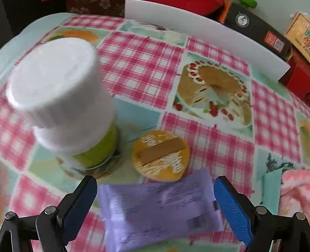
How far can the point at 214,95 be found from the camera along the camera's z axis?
0.657ft

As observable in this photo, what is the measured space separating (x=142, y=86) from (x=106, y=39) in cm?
11.5

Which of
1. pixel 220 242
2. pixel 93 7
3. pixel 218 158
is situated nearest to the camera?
pixel 220 242

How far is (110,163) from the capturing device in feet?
0.471

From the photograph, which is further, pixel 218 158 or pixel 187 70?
pixel 187 70

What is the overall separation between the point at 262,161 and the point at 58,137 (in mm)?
217

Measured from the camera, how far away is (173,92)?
19.1 centimetres

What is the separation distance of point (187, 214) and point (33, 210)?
0.150 metres

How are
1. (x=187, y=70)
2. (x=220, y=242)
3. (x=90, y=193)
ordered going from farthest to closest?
(x=187, y=70), (x=220, y=242), (x=90, y=193)

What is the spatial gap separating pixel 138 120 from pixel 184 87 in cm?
7.6

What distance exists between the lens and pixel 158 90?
0.189 meters

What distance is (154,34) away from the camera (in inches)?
9.45

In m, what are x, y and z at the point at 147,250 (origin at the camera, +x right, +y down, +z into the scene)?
(-0.007, 0.110, 0.109)

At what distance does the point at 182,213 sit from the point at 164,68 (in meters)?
0.176

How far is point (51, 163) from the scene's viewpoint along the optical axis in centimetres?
13.2

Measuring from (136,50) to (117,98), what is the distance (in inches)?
3.54

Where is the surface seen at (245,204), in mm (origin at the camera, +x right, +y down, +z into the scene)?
(53, 45, 73)

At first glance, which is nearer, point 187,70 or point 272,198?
point 272,198

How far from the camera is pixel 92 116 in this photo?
7.9cm

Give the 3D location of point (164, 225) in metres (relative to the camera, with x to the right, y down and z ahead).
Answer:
(0.008, 0.081, 0.111)

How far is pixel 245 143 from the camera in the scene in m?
0.175

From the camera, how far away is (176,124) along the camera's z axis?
0.172 m

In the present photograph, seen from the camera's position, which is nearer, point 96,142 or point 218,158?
point 96,142
